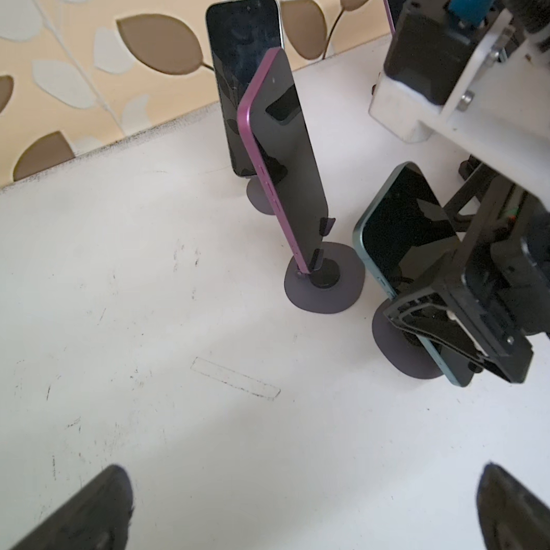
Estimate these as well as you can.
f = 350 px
Seen by the camera, which item is not farther left, the purple-edged phone seen at <270, 112> or the teal-edged phone seen at <405, 233>?
1. the teal-edged phone
2. the purple-edged phone
1.
If the wrist camera were remounted upside down, on which side of the gripper would the teal-edged phone seen at <405, 233> show up in its photos, left or right?
1. right
2. left
2.
Which gripper side, right or left, should face the taller phone seen at <241, 23> for a sideways push, as the camera sees it?
1. right
2. left
2.
A scan reads the image's pixels row by row starting from the bottom. Which does it reach first, the taller phone seen at <241, 23> or the purple-edged phone seen at <270, 112>?
1. the taller phone
2. the purple-edged phone
2.
